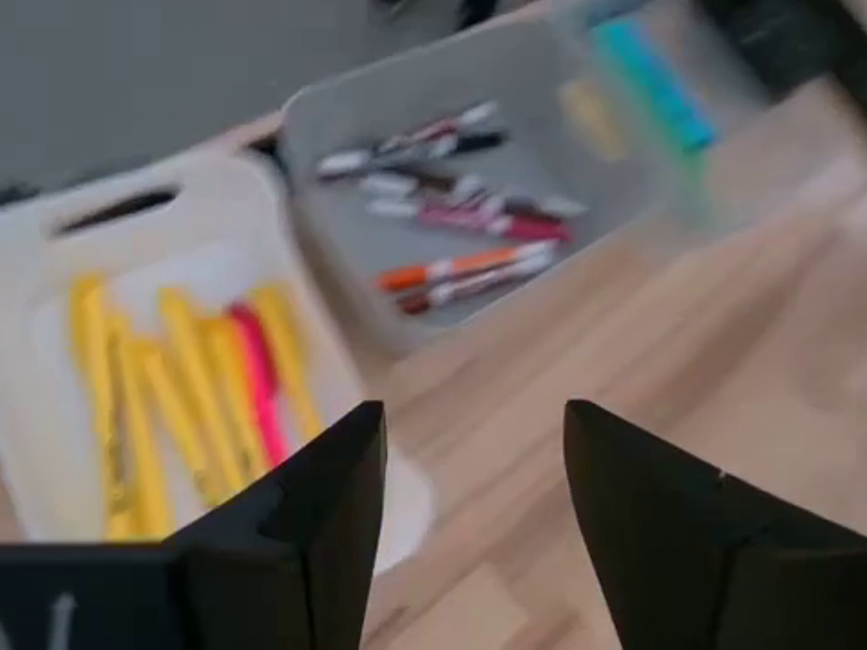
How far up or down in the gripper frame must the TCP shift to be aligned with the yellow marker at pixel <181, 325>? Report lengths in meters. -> The gripper's vertical error to the yellow marker at pixel <181, 325>, expressed in its own frame, is 0.045 metres down.
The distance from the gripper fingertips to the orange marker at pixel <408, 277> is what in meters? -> The fingertips are 0.246 metres from the orange marker at pixel <408, 277>.
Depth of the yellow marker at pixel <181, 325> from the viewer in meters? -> It's 0.301 metres away.
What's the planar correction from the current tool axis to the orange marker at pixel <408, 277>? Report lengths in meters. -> The sideways and vertical offset from the gripper's axis to the orange marker at pixel <408, 277> is 0.022 metres to the left and 0.035 metres down.
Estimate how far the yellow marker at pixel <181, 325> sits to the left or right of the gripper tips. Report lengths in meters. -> 0.137 metres to the left, approximately.
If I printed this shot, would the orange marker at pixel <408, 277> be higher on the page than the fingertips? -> Yes.
